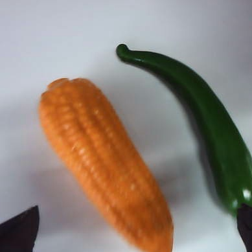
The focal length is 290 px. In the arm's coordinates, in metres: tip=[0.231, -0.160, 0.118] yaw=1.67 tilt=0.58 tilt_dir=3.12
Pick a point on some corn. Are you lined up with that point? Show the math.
Corn: at (104, 162)
Where the gripper would land: (134, 216)
Offset right in the picture ≈ -0.019 m
Offset up in the picture ≈ 0.032 m
Picture right, in the arm's axes = (cos(yaw), sin(yaw)) = (cos(1.67), sin(1.67)) = (-0.099, 0.995)
Picture up, in the arm's axes = (-sin(yaw), cos(yaw)) = (-0.995, -0.099)
Move = offset right · picture right + offset up · picture up = -0.019 · (-0.099, 0.995) + 0.032 · (-0.995, -0.099) = (-0.030, -0.022) m
Target = tip + move = (0.231, -0.160) + (-0.030, -0.022) = (0.201, -0.182) m
Length of the move = √((-0.030)² + (-0.022)²) = 0.037 m
Lined up (within 0.02 m)? 0.037 ≥ 0.02, so no
